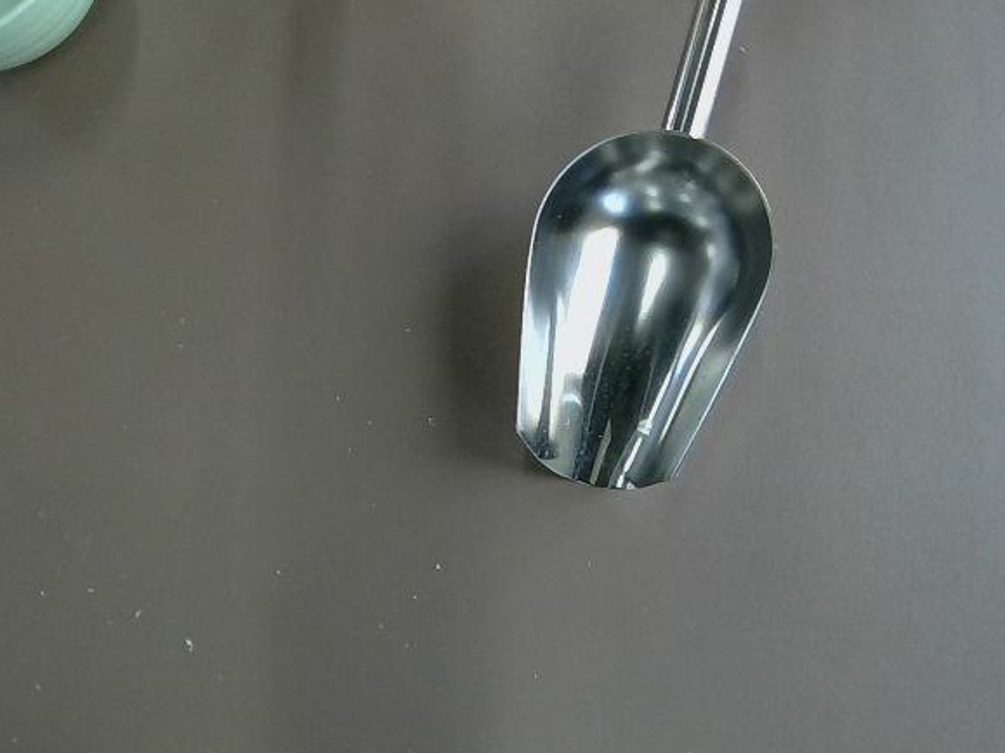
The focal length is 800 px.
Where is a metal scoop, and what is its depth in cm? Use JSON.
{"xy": [651, 254], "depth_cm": 34.0}
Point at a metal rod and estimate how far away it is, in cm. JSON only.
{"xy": [700, 56], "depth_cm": 32.5}
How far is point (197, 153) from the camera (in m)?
0.384
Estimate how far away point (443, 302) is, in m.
0.366
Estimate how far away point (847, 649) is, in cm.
33.4
